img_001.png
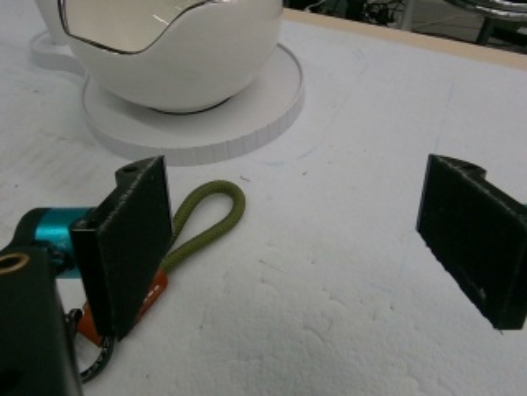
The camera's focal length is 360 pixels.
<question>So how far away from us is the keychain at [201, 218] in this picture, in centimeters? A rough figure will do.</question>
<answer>Approx. 20 cm.</answer>
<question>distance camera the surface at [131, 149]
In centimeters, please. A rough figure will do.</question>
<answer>Approx. 23 cm.</answer>
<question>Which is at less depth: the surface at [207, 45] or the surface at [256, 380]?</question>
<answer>The surface at [256, 380].</answer>
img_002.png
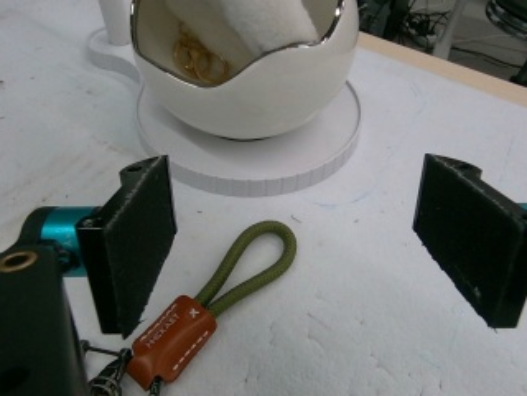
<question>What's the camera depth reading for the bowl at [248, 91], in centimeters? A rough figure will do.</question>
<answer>Approx. 18 cm.</answer>
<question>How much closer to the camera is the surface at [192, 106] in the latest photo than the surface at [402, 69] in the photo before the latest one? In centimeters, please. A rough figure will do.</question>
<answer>11 cm.</answer>
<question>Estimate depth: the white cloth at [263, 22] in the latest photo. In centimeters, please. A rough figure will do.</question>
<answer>Approx. 16 cm.</answer>
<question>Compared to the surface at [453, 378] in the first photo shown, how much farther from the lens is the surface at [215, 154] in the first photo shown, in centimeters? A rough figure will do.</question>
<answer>Approx. 8 cm.</answer>
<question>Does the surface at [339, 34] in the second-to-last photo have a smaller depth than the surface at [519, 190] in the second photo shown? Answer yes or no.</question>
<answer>No.</answer>
